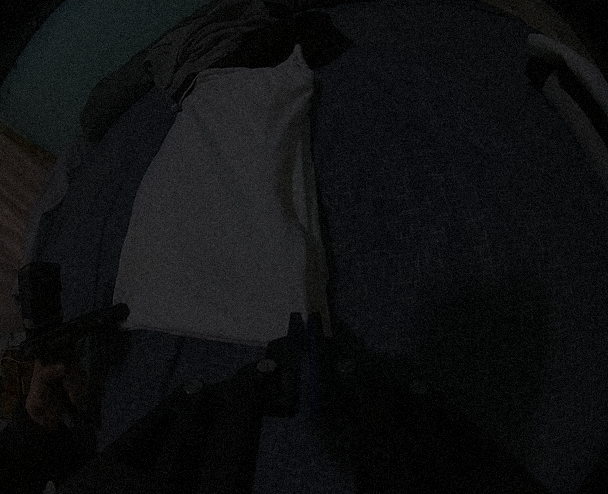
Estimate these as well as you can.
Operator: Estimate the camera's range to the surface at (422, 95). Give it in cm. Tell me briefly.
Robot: About 15.2 cm from the camera.
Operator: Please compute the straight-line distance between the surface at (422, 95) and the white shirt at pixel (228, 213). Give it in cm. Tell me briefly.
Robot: Just about 19.7 cm.
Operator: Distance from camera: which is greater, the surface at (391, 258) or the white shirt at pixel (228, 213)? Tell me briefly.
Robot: The white shirt at pixel (228, 213) is further.
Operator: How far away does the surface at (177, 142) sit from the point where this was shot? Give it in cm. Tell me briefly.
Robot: Looks like 22.0 cm.
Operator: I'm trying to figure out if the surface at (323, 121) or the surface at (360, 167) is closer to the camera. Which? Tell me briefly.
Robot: The surface at (360, 167).
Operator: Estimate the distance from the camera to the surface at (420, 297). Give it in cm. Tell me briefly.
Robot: I'd say 10.8 cm.
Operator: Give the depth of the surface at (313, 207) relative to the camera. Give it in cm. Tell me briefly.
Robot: About 14.8 cm.
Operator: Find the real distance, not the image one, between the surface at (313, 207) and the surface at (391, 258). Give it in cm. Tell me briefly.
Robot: About 5.9 cm apart.
